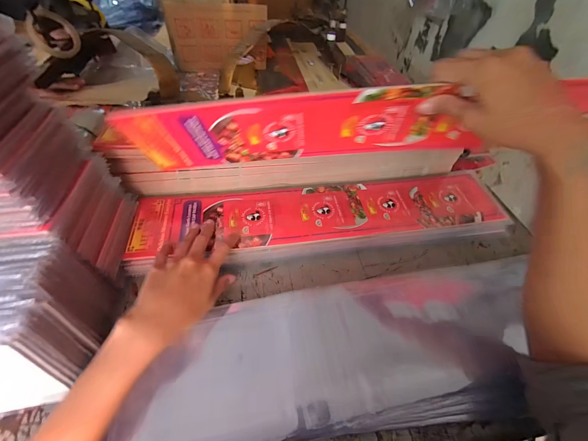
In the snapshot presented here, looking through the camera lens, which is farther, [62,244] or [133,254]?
[133,254]

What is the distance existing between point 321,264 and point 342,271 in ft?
0.100

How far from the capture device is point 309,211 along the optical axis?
1.332ft

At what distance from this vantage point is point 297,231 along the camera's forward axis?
38.3cm

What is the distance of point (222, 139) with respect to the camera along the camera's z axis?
30.8 cm

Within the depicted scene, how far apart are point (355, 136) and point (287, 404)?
11.84 inches

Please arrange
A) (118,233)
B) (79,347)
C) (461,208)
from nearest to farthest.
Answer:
(79,347) → (118,233) → (461,208)

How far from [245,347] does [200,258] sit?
11.1 centimetres

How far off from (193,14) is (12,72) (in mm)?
582

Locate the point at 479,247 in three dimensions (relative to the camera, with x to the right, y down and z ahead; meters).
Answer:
(0.286, 0.041, 0.405)

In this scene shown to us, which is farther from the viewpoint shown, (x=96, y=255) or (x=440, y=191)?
(x=440, y=191)

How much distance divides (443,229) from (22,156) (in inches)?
19.58

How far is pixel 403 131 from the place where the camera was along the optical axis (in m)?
0.307

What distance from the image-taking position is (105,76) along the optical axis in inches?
27.62

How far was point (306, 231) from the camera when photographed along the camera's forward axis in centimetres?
38.4

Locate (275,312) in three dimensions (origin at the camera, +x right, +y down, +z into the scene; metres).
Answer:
(-0.021, 0.106, 0.301)

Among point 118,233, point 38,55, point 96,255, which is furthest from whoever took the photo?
point 38,55

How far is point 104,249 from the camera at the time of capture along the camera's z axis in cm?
31.2

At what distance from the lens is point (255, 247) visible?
0.360 m

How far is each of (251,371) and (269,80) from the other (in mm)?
755

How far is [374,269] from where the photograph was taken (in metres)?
0.370

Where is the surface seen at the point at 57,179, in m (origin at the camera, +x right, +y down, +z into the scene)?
(-0.239, -0.042, 0.265)
